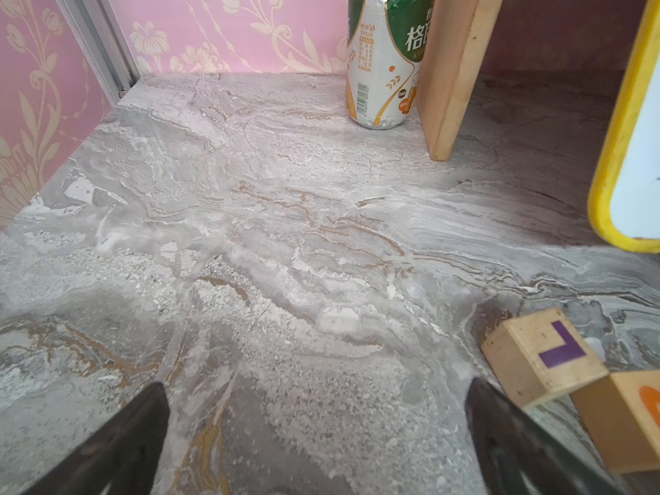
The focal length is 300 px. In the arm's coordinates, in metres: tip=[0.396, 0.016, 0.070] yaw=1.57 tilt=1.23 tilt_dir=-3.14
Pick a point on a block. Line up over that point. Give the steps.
Block: at (651, 423)
Spot straight below the gripper: (319, 436)
Offset right in the picture: about 0.124 m
Offset up in the picture: about -0.002 m
Picture right, in the arm's axes = (cos(yaw), sin(yaw)) = (cos(1.57), sin(1.57)) = (0.001, 1.000)
Picture up, in the arm's axes = (-sin(yaw), cos(yaw)) = (-1.000, 0.001)
Move = offset right * picture right + offset up * picture up = 0.124 * (0.001, 1.000) + (-0.002) * (-1.000, 0.001) = (0.002, 0.124) m
New position = tip + move = (0.396, 0.016) + (0.002, 0.124) = (0.398, 0.140) m
Distance to move = sqrt(0.002^2 + 0.124^2) = 0.124 m
Lined up to begin with (within 0.02 m)? 0.124 >= 0.02, so no
